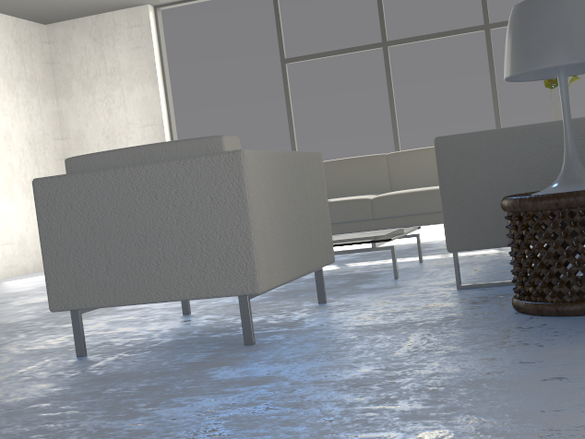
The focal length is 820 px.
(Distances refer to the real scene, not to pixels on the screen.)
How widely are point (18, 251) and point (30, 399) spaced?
19.9ft

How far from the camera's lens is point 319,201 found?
3.10m

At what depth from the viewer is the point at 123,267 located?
8.58 feet

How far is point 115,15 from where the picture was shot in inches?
330

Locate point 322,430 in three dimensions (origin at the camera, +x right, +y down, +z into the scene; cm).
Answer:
(6, 39, 151)

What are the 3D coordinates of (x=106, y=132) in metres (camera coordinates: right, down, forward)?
(-1.90, -0.89, 8.52)

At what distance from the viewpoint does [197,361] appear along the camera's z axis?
7.76 ft

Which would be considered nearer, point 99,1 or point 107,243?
point 107,243

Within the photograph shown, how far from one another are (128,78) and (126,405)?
22.4 feet

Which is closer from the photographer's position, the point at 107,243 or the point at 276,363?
the point at 276,363

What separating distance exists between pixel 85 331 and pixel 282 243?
1.08m

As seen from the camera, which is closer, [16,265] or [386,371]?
[386,371]

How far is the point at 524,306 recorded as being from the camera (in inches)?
94.3

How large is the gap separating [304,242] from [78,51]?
6352mm

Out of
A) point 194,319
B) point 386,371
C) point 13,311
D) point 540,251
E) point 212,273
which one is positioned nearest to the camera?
point 386,371

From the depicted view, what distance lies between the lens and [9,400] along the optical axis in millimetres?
2167

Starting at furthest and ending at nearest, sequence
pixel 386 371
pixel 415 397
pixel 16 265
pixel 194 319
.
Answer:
1. pixel 16 265
2. pixel 194 319
3. pixel 386 371
4. pixel 415 397

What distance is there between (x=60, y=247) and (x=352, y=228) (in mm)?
2817

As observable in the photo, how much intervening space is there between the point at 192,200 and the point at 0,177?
577 cm

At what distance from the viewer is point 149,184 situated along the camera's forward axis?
256cm

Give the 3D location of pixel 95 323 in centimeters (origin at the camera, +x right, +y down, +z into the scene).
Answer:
(-83, 44, 354)

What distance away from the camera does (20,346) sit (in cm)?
314

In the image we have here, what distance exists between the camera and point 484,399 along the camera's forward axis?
5.13 ft
